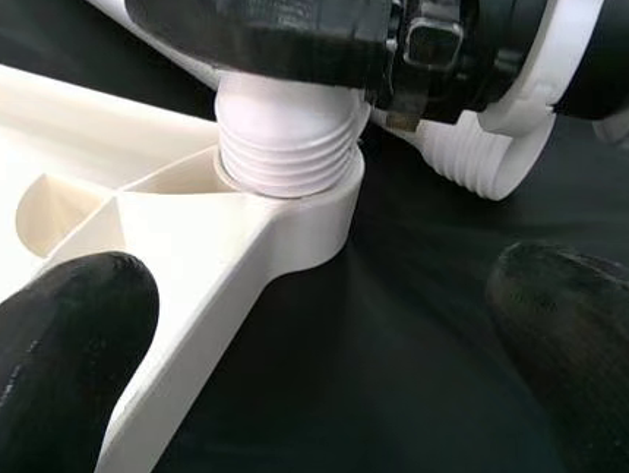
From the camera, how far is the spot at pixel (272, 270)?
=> Maybe 20.7 centimetres.
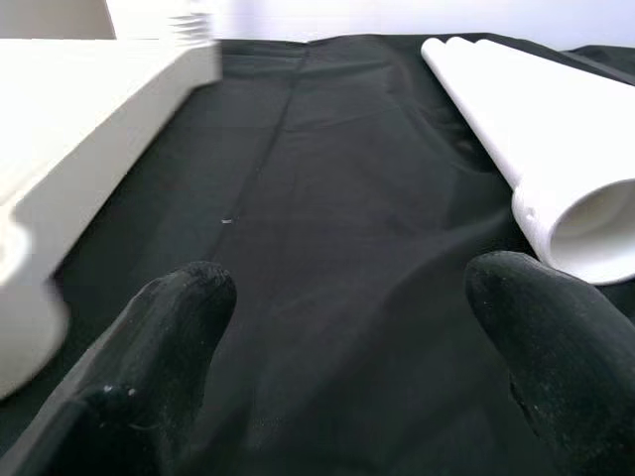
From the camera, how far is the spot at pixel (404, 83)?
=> Maybe 42.3 centimetres.
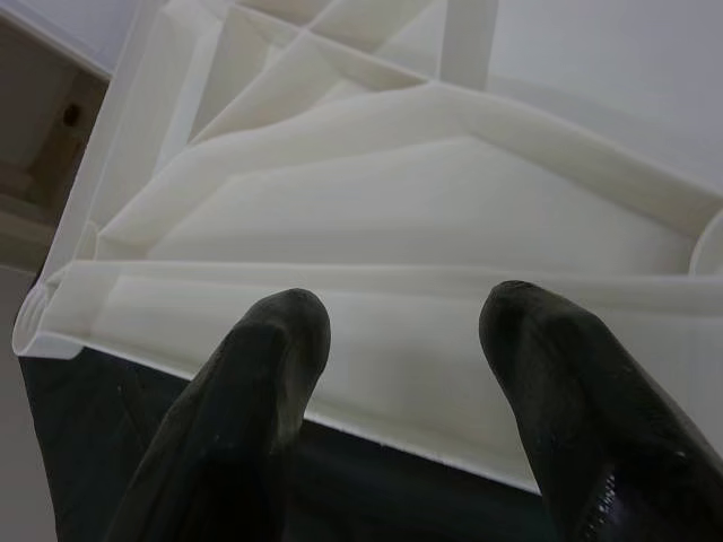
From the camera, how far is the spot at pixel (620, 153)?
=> Maybe 11.3 centimetres.
